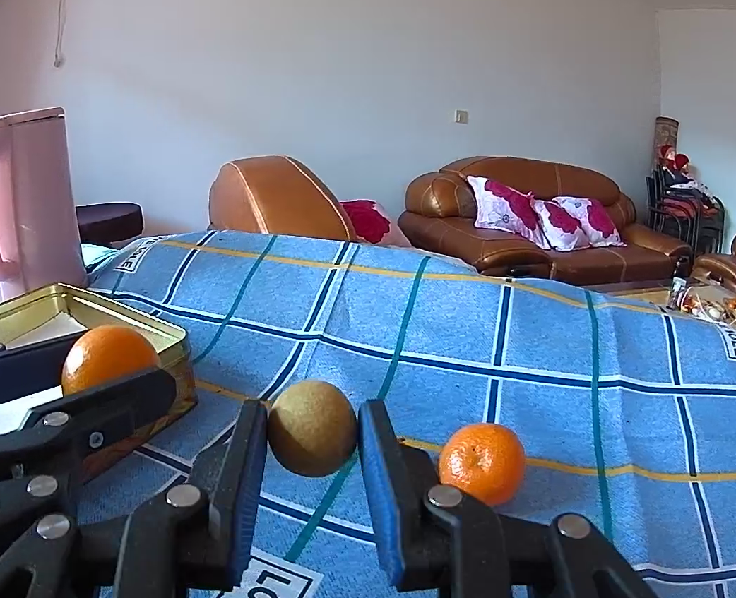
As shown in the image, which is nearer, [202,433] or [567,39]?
[202,433]

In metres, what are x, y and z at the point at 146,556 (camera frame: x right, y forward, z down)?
(-0.035, 0.055, 0.043)

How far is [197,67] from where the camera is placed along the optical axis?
2.05 m

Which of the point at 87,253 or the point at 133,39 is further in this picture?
the point at 133,39

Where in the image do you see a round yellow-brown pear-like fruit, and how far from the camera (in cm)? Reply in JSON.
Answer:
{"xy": [313, 426], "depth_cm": 11.1}

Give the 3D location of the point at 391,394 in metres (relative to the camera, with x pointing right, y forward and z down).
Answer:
(0.017, 0.300, 0.067)

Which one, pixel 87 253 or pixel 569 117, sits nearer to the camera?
pixel 87 253

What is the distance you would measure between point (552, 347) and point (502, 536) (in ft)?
0.89

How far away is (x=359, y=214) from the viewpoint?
2.04 m

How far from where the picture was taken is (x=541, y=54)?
275.4 cm

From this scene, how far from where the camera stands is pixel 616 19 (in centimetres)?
286.8

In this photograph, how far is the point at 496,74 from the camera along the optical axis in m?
2.70

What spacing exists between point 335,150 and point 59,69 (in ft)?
5.76

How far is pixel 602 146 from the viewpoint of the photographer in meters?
3.21

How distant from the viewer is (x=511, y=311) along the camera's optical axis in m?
0.33

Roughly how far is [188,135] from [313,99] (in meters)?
0.76

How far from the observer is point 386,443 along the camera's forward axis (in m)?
0.10

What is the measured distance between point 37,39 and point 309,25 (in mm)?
1627
